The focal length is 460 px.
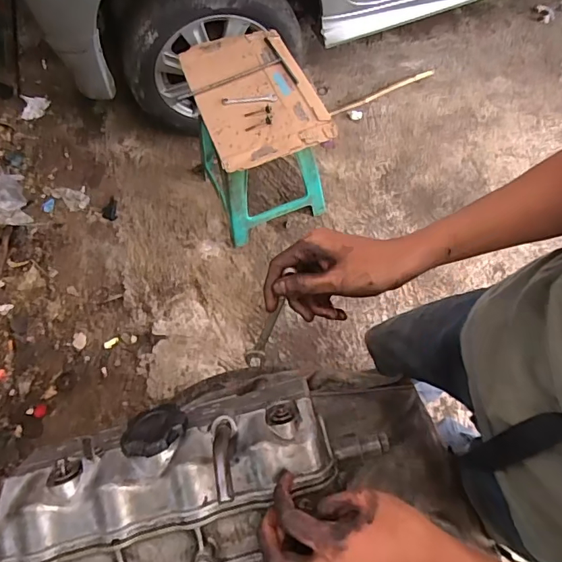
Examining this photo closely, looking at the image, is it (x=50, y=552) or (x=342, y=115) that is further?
(x=342, y=115)

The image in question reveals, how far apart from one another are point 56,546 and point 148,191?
121.3cm

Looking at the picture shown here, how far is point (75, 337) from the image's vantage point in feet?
4.398

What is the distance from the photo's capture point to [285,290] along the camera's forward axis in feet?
1.411

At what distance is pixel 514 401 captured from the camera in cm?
43.5

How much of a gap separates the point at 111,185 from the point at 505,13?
167.4 cm

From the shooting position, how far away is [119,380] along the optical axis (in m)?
1.327

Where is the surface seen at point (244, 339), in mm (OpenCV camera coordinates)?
(-107, 154, 1377)

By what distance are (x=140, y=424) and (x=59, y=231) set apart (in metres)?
1.170

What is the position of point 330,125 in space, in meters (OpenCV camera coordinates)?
(0.117, -0.374, 1.047)

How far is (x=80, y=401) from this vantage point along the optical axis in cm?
130.6

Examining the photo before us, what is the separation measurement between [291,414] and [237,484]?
0.077 metres

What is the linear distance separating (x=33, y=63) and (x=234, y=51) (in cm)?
99.5

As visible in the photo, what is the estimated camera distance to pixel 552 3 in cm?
171.0

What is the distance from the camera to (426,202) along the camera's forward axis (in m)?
1.460

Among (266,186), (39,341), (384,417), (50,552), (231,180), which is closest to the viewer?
(50,552)

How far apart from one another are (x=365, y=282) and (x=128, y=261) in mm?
1176

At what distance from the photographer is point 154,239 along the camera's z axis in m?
1.468

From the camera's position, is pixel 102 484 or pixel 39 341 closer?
pixel 102 484

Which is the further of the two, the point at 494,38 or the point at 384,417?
the point at 494,38

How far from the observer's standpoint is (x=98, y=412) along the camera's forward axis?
1.308 metres

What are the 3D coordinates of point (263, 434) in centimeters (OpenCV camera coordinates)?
(-1.7, 13.7, 46.3)

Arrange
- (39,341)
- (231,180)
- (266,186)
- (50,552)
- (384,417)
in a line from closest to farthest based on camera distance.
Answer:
(50,552)
(384,417)
(231,180)
(39,341)
(266,186)
